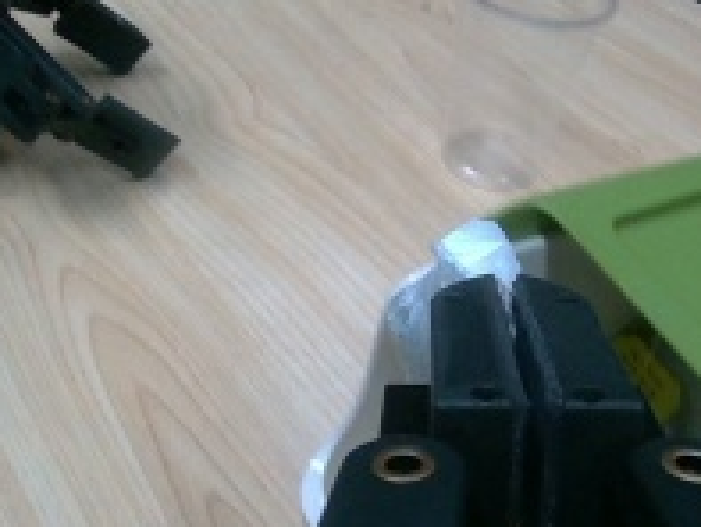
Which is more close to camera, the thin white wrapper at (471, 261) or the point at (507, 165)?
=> the thin white wrapper at (471, 261)
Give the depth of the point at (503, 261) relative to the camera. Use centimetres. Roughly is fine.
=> ~13 cm
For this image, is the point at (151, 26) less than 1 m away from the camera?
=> yep
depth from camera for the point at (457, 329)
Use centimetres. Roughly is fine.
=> ~10 cm
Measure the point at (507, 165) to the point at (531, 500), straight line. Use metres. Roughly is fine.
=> ~0.30 m
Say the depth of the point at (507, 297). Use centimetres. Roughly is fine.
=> ~12 cm
